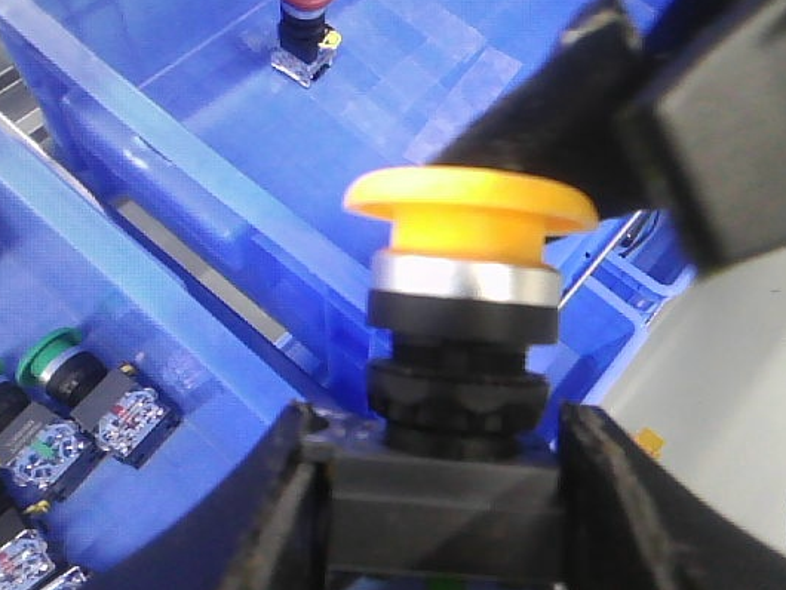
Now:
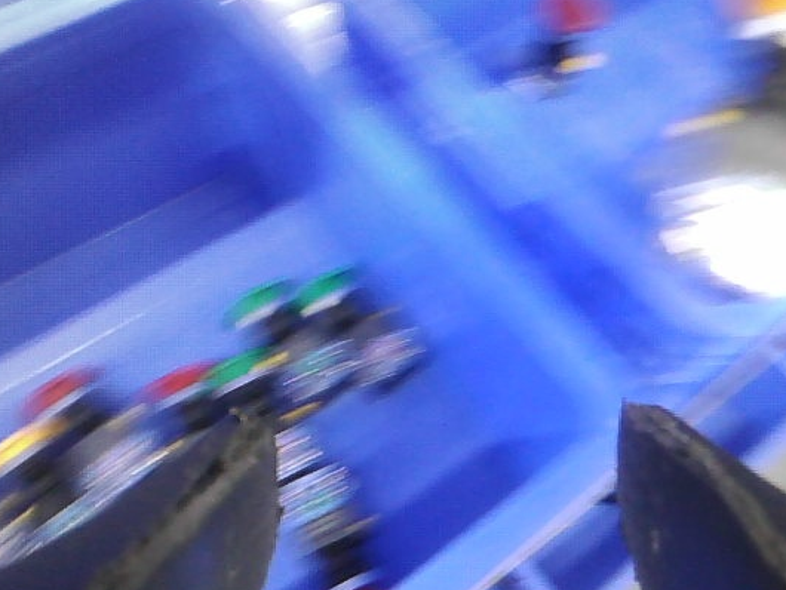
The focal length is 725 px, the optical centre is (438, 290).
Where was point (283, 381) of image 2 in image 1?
[5, 480]
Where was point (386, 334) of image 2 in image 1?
[119, 399]
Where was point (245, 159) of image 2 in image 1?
out of view
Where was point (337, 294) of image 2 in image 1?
[55, 365]
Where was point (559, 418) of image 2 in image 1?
hidden
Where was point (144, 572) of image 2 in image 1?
on the gripper
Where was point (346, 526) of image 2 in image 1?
out of view
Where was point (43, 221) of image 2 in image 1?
out of view
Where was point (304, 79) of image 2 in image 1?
out of view
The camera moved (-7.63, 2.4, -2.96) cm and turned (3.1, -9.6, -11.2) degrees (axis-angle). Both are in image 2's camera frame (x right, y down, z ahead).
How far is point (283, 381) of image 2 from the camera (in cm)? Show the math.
Same point in image 1: (5, 480)
Lens distortion: small
Corrected for the turn = (5, 480) rotated by (-3.1, 9.6, 11.2) degrees = (122, 434)
Disparity in x = 122 - 283 = -161 px
Pixels from centre = 122 - 438 = -316 px
Depth = (focal length * move right - pixels from centre * move ahead) / disparity = (725 * (-7.63) - (-316) * (-2.96)) / (-161) = (-5531.75 - 935.36) / (-161) = -6467.11 / (-161) = 40.2 cm
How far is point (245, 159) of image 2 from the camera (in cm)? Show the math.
Same point in image 1: out of view, so can't triangulate
Depth by eye ≈ 49.8 cm
